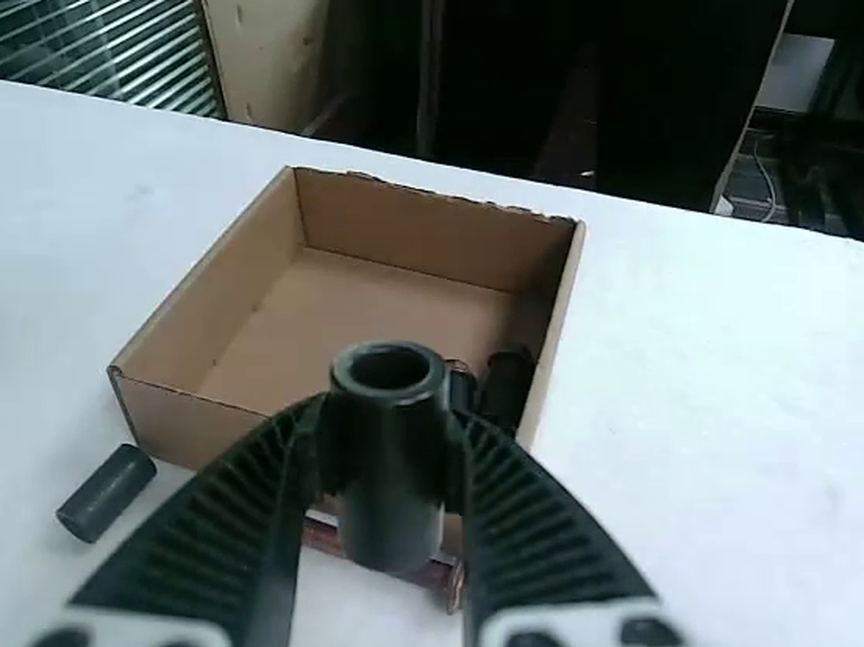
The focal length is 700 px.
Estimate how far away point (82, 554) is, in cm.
25.7
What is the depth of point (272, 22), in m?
1.196
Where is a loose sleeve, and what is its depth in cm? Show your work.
Location: (105, 491)
Opposite edges: (91, 477), (124, 509)
Size in pixels = √((124 − 91)² + (509 − 477)²) = 46 px
Physical size ≈ 1.8 cm
Depth = focal length × physical size / size in pixels = 700 × 1.8 / 46 = 27.4 cm
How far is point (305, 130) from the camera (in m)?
1.366
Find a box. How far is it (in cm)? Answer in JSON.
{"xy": [202, 411], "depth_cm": 25.8}
